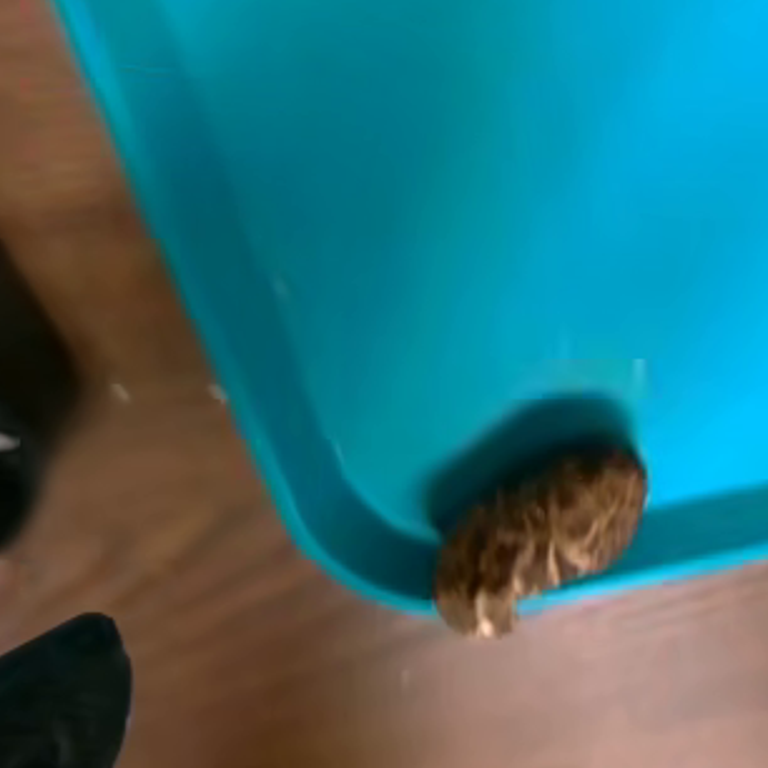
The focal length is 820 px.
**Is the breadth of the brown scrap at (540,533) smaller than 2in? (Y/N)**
Y.

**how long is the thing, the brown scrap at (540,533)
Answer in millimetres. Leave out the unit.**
62

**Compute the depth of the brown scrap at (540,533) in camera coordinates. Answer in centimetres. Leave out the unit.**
19.7

